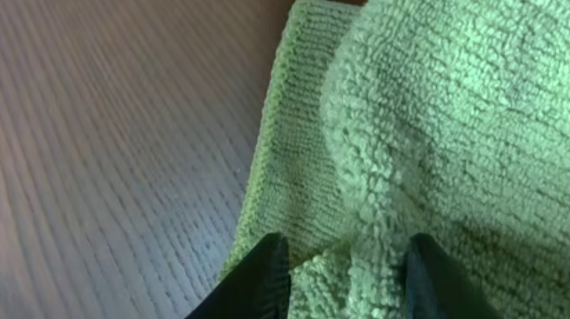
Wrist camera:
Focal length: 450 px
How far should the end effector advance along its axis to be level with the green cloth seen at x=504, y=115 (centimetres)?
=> 3.6 cm
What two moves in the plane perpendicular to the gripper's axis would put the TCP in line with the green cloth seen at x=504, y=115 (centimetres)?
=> 4.2 cm right, 1.9 cm up
